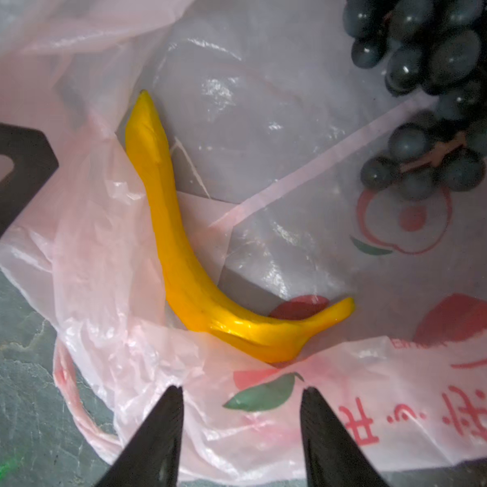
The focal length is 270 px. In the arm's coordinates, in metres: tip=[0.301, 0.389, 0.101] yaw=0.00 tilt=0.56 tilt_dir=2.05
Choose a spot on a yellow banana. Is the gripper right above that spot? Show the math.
Yellow banana: at (176, 251)
Where the gripper would land: (270, 339)
Offset right in the picture: about -0.056 m
Offset up in the picture: about 0.048 m
Picture right, in the arm's axes = (cos(yaw), sin(yaw)) = (cos(0.00), sin(0.00)) = (1.000, 0.000)
Picture up, in the arm's axes = (-sin(yaw), cos(yaw)) = (0.000, 1.000)
Move = offset right * picture right + offset up * picture up = -0.056 * (1.000, 0.000) + 0.048 * (0.000, 1.000) = (-0.056, 0.048) m
New position = tip + move = (0.301, 0.389) + (-0.056, 0.048) = (0.245, 0.437) m
Length of the move = sqrt((-0.056)^2 + 0.048^2) = 0.074 m
Lined up (within 0.02 m)? 0.074 >= 0.02, so no
